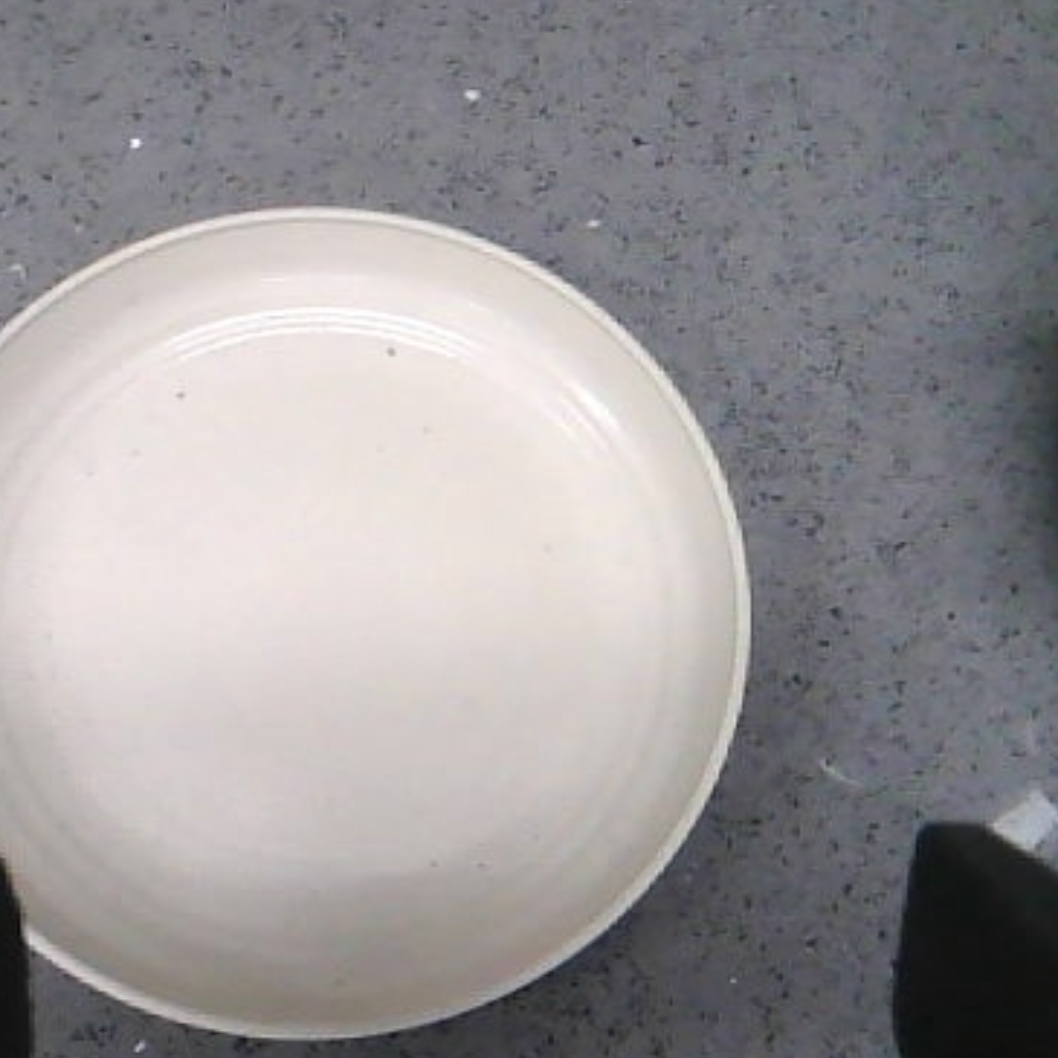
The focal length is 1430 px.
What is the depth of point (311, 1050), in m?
0.32
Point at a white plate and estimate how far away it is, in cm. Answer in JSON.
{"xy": [314, 598], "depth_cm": 35.0}
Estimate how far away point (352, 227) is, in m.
0.36
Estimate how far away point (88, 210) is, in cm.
38.8
